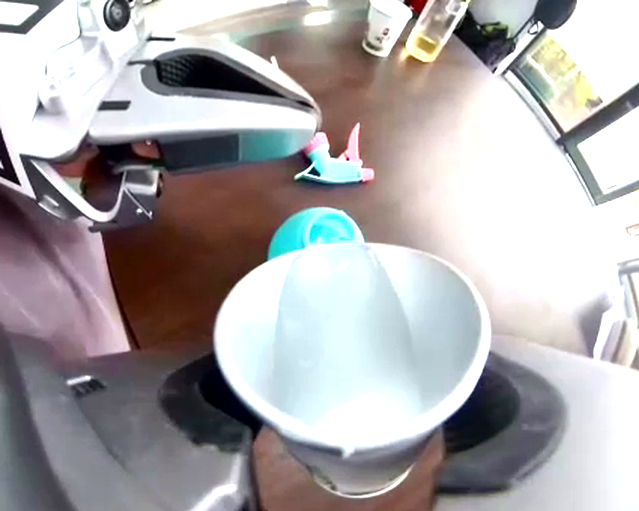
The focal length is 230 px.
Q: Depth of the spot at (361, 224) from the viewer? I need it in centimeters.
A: 25.2 centimeters
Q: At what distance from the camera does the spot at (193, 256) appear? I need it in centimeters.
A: 23.0 centimeters
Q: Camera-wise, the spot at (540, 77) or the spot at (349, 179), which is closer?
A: the spot at (349, 179)
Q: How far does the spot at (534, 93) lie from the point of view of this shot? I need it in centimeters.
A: 126.9 centimeters
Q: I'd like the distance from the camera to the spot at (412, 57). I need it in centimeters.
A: 30.7 centimeters
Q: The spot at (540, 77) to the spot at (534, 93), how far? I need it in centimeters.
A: 18.7 centimeters
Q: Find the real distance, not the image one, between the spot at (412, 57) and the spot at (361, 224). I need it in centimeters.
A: 36.7 centimeters
